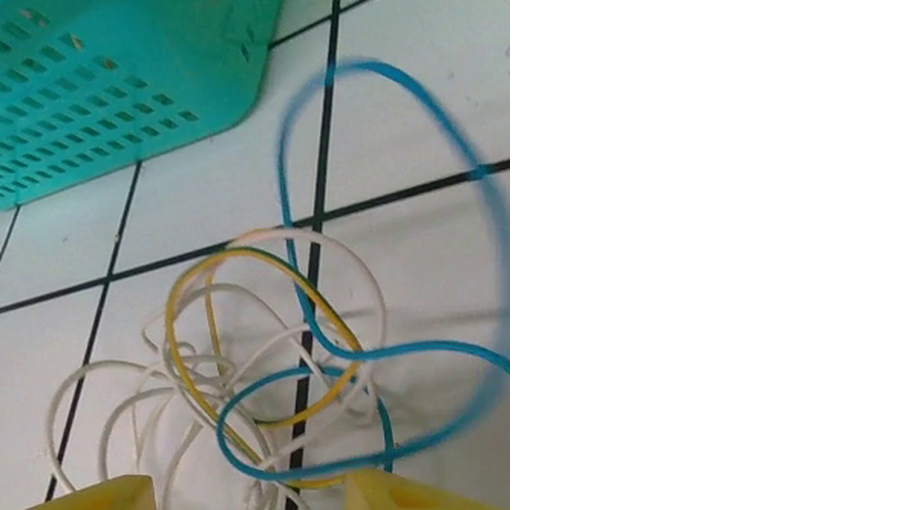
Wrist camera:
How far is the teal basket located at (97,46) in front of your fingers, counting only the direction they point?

13.8 cm

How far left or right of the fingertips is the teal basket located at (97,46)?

left by 4.6 cm

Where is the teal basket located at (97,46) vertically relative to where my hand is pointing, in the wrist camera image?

up by 5.4 cm

